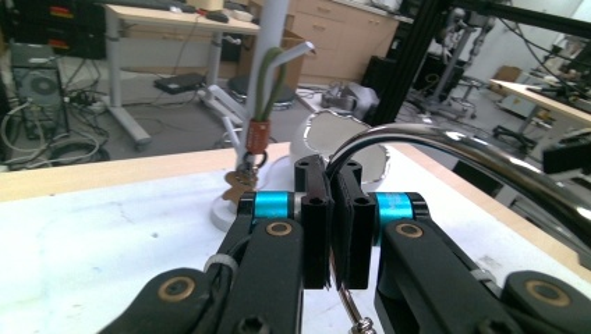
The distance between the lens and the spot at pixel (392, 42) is 11 ft.
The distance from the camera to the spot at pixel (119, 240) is 1 ft.
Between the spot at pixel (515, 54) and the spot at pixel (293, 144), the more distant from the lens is the spot at pixel (515, 54).
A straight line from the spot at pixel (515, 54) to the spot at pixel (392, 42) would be 6 ft long.
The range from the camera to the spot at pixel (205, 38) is 6 ft.
